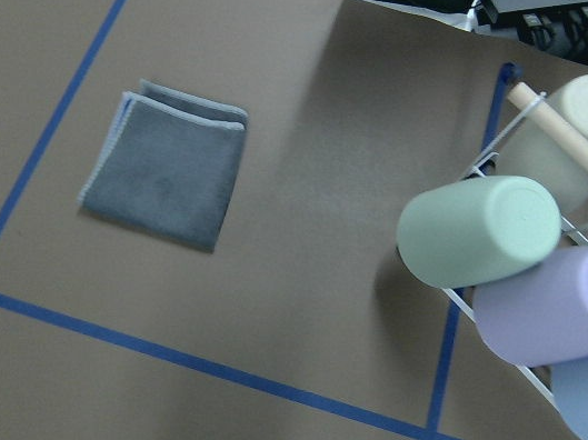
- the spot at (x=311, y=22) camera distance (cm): 52.9
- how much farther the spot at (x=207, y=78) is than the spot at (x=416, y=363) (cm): 7.7
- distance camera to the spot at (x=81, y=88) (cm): 49.9
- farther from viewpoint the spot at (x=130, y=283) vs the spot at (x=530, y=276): spot at (x=130, y=283)
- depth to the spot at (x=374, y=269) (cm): 45.2
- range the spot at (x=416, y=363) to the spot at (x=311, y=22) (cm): 35.1
